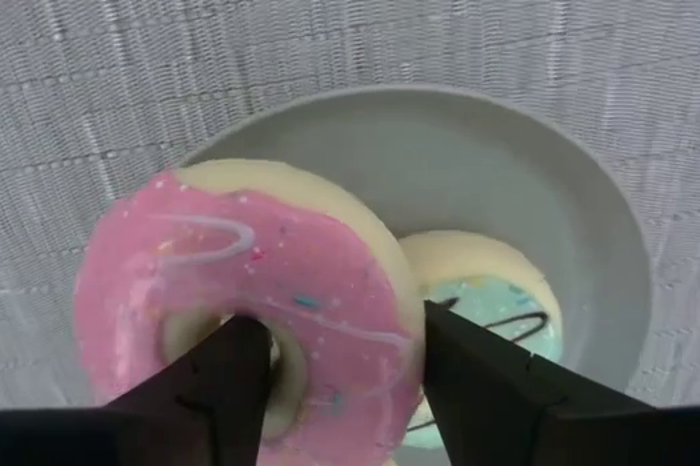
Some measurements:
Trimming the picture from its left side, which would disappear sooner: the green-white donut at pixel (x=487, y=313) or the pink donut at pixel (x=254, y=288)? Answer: the pink donut
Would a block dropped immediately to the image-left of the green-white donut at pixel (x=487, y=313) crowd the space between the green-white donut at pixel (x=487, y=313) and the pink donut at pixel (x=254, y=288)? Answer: yes
